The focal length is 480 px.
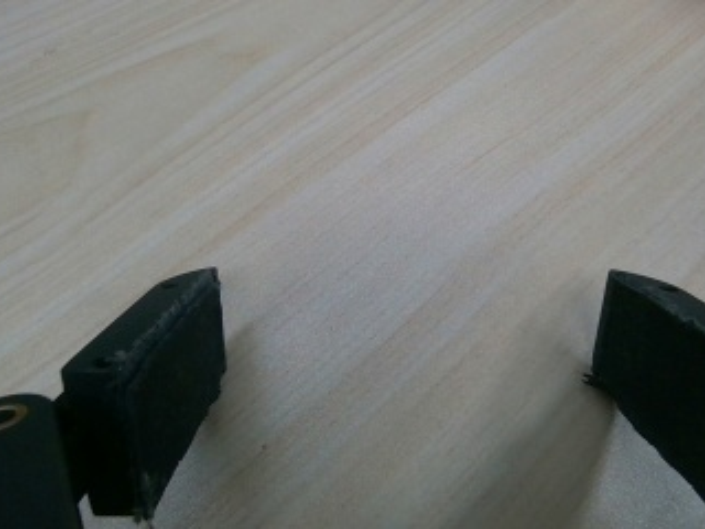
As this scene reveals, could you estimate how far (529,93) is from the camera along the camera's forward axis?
146mm

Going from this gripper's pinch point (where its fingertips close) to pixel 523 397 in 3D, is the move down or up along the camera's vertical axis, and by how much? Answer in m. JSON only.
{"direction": "down", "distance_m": 0.022}

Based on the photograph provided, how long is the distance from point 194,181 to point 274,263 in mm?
35

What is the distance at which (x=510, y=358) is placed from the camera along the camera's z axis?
0.109 m

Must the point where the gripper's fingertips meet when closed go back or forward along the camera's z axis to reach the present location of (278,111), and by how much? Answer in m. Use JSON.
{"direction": "forward", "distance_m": 0.033}

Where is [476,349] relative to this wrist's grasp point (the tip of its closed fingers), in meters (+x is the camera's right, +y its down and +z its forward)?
(0.016, 0.012, -0.003)

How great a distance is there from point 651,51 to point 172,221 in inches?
6.28

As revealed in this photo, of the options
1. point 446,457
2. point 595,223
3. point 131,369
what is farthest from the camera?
point 595,223

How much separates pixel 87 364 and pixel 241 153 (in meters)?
0.089

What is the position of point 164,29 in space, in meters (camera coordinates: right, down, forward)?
(-0.064, -0.080, 0.165)

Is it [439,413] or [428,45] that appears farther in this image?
[428,45]

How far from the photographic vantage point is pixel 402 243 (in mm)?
124

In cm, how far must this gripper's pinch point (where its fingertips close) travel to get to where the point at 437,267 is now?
1.3

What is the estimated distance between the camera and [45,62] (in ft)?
0.521

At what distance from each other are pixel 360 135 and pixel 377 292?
0.165ft

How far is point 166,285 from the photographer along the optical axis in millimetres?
86

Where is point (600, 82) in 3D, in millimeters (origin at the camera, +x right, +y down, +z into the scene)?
(78, -57, 147)

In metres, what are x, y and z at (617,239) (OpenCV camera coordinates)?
(0.069, -0.007, 0.122)

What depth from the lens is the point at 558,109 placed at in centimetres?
14.3

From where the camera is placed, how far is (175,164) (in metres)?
0.138

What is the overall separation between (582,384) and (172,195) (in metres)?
0.115

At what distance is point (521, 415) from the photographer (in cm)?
10.4

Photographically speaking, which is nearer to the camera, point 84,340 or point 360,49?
point 84,340

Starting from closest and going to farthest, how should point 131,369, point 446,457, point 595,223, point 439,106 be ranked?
point 131,369, point 446,457, point 595,223, point 439,106

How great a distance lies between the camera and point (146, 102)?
0.490ft

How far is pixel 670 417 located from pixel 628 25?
0.143 metres

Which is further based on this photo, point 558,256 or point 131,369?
point 558,256
